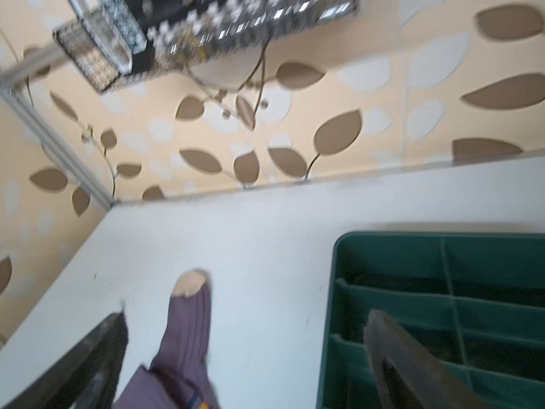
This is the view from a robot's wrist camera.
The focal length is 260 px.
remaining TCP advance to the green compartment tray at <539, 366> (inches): 3.3
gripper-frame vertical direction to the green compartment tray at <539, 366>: down
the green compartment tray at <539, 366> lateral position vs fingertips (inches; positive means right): +11.1
